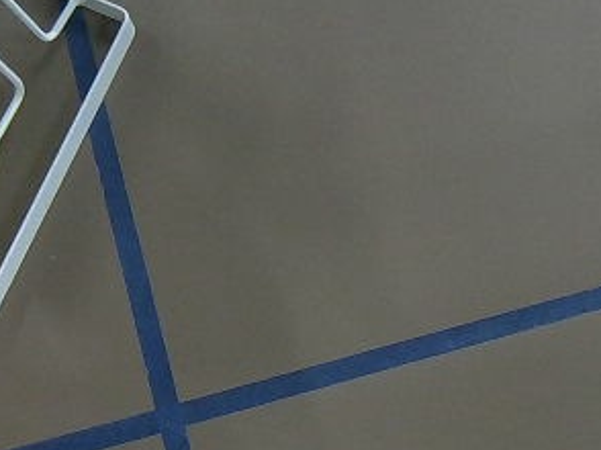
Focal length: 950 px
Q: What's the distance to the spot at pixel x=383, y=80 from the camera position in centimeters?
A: About 43.1 centimeters from the camera.
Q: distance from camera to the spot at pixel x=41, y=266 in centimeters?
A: The depth is 41.7 centimeters.
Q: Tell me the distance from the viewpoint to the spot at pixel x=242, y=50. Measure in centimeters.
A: Around 43.8 centimeters.
